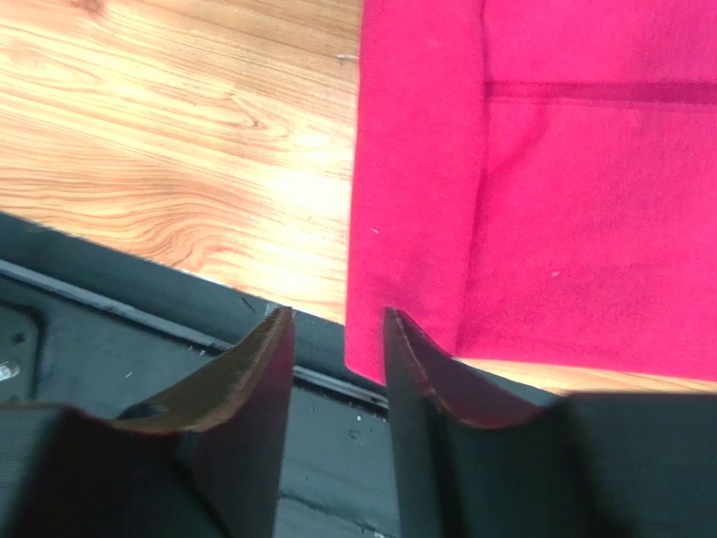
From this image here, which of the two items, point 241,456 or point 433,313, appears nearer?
point 241,456

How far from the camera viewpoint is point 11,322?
256 millimetres

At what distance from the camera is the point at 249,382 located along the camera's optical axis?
9.0 centimetres

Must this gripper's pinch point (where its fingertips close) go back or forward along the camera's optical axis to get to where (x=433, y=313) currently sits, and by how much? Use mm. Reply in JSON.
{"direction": "forward", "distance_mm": 62}

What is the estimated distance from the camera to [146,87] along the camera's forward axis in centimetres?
22.7

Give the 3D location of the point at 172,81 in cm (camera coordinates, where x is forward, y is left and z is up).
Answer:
(22.4, 8.9, 8.9)

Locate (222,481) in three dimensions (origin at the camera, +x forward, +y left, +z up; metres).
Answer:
(0.065, 0.019, -0.029)

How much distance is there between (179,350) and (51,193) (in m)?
0.11

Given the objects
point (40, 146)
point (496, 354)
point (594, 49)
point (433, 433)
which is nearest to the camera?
point (433, 433)

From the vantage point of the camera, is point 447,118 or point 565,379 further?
point 565,379

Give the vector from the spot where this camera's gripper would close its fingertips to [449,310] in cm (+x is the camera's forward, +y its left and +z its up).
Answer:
(6.2, -4.6, -0.1)

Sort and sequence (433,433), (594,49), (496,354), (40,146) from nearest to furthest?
(433,433) → (594,49) → (496,354) → (40,146)

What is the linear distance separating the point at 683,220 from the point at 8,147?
322 mm

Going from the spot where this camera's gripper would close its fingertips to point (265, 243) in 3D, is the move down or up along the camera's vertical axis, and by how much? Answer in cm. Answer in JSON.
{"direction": "up", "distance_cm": 2.9}

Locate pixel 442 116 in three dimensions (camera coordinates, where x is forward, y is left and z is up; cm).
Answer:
(19.7, -3.4, 6.2)

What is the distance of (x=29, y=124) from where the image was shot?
9.50 inches

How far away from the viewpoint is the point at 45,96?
237 mm

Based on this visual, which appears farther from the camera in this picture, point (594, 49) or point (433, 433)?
point (594, 49)

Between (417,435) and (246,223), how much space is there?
168 millimetres

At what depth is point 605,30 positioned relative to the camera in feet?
0.61

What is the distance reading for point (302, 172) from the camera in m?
0.22

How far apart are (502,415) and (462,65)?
6.36 inches

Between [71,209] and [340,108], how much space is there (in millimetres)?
153

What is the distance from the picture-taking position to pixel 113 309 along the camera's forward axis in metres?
0.26

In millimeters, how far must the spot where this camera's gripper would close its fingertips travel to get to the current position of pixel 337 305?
83

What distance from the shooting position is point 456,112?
0.643 feet

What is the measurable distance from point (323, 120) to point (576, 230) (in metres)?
0.12
